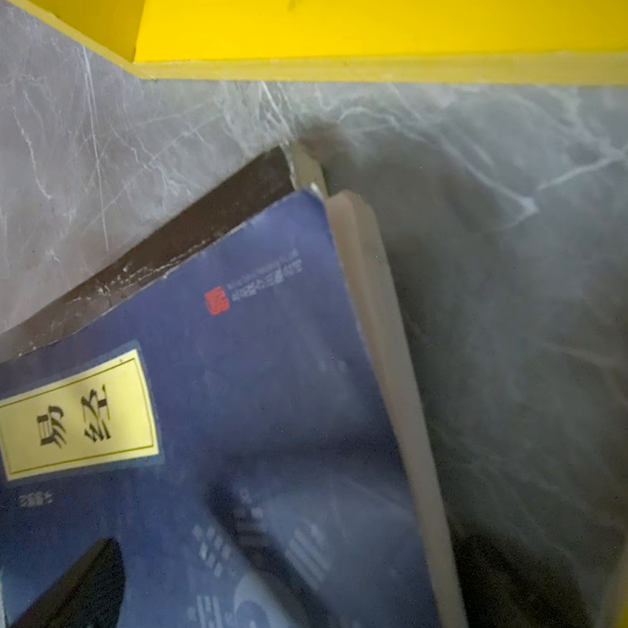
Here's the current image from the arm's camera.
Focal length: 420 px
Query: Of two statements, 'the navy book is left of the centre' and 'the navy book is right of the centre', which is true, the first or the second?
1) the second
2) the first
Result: 2
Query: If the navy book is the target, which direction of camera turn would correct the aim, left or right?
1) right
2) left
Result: 2
